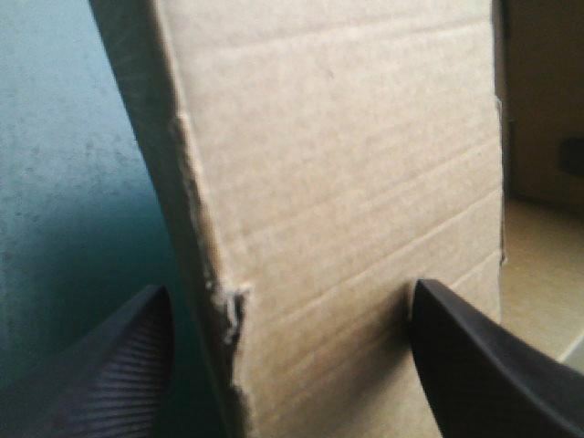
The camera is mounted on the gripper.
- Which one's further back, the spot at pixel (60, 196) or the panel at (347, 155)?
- The spot at pixel (60, 196).
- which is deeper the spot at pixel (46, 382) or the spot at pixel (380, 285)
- The spot at pixel (380, 285).
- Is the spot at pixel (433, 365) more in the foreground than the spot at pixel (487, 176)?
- Yep.
